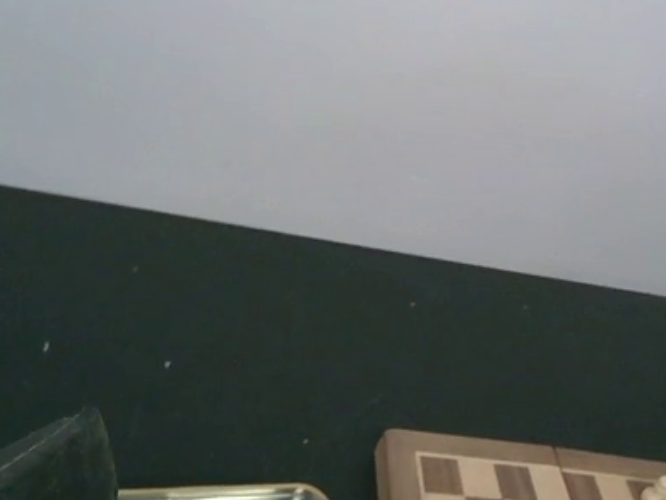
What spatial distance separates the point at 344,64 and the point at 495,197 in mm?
234

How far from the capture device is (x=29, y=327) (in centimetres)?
53.2

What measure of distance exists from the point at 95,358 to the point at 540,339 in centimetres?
42.1

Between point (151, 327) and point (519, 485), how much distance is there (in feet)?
1.023

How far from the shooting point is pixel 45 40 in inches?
23.64

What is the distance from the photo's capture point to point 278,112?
2.161 ft

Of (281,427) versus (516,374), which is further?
(516,374)

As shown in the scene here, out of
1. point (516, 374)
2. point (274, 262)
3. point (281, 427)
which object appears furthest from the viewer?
point (274, 262)

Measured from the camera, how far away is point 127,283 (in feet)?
1.958

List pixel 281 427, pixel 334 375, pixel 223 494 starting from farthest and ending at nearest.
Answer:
pixel 334 375 → pixel 281 427 → pixel 223 494

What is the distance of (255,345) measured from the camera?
0.575 metres

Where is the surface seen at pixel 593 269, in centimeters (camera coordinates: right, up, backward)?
(33.0, -2.6, -82.1)

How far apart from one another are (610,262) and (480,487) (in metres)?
0.444

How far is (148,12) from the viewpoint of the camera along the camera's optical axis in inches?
23.35

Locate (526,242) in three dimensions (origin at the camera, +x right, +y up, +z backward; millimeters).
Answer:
(231, 9, -783)

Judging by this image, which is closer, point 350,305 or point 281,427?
point 281,427

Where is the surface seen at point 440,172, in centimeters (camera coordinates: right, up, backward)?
(11.7, 8.4, -71.5)

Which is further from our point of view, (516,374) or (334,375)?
(516,374)

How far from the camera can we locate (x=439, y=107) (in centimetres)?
66.8

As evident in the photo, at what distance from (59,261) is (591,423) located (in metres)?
0.491

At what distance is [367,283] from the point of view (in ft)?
2.240

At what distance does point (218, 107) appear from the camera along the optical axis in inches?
25.59

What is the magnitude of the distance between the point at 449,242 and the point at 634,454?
0.999 feet
